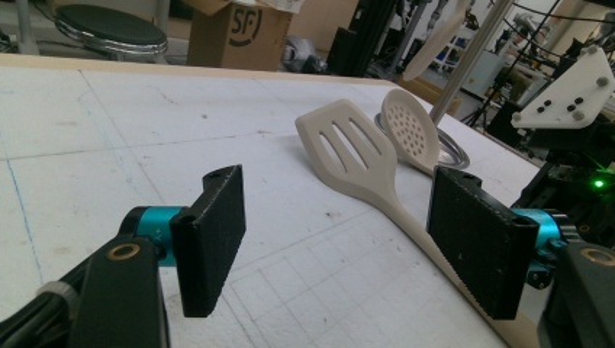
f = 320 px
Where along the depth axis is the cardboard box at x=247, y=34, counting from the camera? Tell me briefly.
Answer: The cardboard box at x=247, y=34 sits 170.4 centimeters from the camera.
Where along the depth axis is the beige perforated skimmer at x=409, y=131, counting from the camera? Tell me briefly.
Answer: The beige perforated skimmer at x=409, y=131 sits 39.1 centimeters from the camera.
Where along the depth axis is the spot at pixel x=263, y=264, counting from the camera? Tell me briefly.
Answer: The spot at pixel x=263, y=264 sits 18.5 centimeters from the camera.
